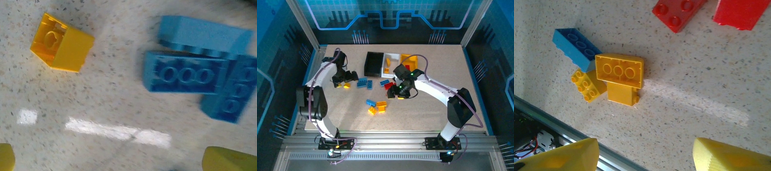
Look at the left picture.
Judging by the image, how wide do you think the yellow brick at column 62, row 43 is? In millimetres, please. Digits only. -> 42
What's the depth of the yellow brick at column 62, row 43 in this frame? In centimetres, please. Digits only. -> 12.7
